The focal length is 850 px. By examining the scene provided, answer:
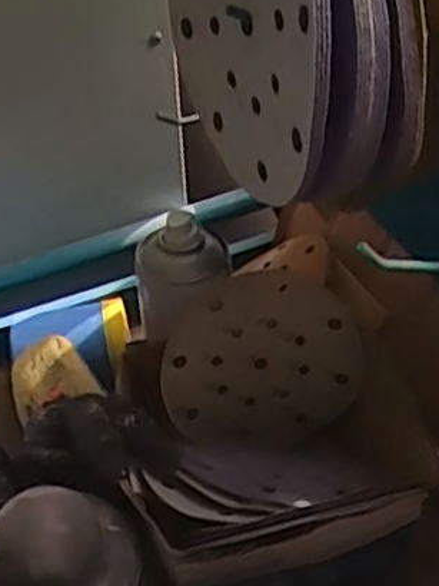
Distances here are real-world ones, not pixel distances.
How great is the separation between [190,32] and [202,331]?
0.225 metres

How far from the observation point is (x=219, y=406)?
0.591 meters

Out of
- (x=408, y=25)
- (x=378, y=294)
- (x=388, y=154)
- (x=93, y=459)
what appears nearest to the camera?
(x=408, y=25)

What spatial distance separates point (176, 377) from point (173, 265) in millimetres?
76

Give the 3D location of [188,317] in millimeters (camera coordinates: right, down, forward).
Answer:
(-20, 16, 551)

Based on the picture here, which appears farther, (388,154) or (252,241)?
(252,241)

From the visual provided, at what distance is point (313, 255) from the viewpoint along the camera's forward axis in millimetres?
690

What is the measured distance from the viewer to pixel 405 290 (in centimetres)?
64.0

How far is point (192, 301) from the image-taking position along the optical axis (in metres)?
0.546

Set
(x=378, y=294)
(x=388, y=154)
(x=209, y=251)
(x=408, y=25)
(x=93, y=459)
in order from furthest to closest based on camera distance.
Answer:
(x=378, y=294)
(x=209, y=251)
(x=93, y=459)
(x=388, y=154)
(x=408, y=25)

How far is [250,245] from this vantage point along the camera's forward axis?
0.740 m

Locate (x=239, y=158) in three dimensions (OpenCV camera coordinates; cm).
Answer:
(0.9, -5.9, 37.6)

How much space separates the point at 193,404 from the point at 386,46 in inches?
13.73

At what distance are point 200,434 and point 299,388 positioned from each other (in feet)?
0.252

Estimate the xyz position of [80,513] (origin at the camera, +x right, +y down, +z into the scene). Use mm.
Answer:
(-74, 118, 458)

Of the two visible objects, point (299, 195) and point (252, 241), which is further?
point (252, 241)

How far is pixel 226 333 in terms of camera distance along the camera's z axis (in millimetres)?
565

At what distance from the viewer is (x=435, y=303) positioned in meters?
0.644

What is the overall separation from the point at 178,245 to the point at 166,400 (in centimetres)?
10.8

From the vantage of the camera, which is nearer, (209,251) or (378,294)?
(209,251)

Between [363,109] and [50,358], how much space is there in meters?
0.388

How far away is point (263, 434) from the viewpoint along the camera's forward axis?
0.615m

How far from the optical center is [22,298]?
2.272 feet
